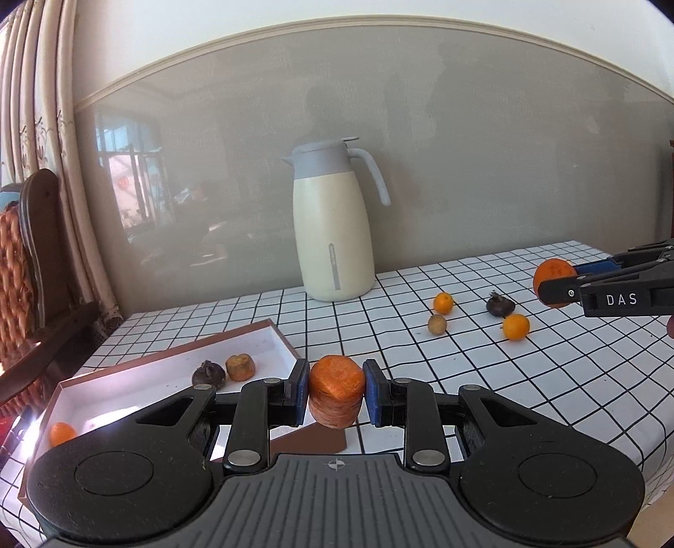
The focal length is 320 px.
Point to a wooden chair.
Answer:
(30,261)

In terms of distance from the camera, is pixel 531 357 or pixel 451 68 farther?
pixel 451 68

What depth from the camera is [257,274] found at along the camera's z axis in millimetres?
668

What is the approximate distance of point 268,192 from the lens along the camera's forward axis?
24.08 inches

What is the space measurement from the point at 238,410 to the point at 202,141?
644mm

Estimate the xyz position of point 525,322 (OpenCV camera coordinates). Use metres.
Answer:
(0.237, 0.038, 0.344)

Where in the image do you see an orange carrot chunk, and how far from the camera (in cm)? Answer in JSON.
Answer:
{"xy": [336, 377], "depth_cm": 13.6}

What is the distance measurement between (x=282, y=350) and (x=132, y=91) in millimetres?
670

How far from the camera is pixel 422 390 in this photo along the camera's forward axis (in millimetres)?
96

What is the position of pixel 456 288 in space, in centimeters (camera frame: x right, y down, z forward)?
(21.0, -0.6, 53.2)

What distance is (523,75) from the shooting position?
53.7 centimetres

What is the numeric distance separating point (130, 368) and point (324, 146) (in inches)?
17.28

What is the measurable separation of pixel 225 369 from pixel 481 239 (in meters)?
0.61

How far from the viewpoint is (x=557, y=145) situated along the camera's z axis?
60.2 centimetres

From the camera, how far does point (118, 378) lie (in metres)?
0.34

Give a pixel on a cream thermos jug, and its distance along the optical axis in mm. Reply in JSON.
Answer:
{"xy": [333, 236], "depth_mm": 509}

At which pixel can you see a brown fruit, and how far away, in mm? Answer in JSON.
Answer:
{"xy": [437, 323], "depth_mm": 398}

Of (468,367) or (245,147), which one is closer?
(468,367)

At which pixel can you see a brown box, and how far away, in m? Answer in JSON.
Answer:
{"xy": [135, 392], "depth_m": 0.347}

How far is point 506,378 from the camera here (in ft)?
0.98

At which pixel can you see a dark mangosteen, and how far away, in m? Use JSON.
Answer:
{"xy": [209, 374], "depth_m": 0.340}

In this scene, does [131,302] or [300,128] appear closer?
[300,128]

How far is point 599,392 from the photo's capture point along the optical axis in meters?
0.23
